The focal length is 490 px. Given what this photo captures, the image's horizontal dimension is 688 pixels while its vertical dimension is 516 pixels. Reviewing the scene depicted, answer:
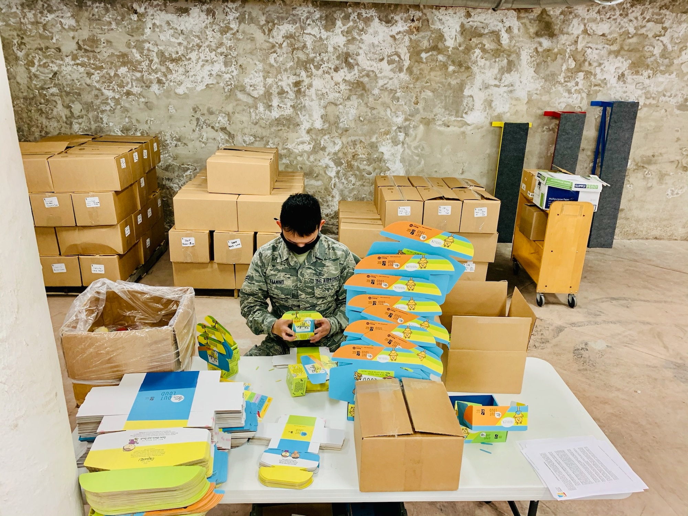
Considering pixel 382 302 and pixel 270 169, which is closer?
pixel 382 302

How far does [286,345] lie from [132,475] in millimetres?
1227

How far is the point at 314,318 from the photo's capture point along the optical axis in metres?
1.98

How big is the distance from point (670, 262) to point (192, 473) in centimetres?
551

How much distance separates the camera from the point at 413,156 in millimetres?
5191

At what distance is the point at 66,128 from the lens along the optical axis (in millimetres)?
4922

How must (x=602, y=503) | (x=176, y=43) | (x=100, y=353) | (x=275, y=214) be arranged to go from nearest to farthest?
(x=100, y=353)
(x=602, y=503)
(x=275, y=214)
(x=176, y=43)

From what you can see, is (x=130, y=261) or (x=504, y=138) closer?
(x=130, y=261)

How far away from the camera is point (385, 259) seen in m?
1.84

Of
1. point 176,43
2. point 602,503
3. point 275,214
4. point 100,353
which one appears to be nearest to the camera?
point 100,353

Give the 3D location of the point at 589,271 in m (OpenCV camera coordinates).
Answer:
(2.49, 0.13, 4.92)

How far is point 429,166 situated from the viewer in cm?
526

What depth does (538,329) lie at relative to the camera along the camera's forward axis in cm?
385

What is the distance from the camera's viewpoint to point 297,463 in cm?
146

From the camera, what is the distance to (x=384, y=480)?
1.38m

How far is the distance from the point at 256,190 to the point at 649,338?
10.9ft

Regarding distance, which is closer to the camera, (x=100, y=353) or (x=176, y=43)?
(x=100, y=353)

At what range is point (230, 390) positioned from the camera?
1.57 m

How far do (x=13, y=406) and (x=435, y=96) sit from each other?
4.70m

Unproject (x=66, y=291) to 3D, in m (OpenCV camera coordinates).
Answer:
(-2.38, 0.29, 4.16)

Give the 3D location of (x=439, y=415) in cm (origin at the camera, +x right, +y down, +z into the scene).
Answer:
(28, 47, 144)

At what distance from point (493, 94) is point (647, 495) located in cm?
388

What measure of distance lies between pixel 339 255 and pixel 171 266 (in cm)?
292
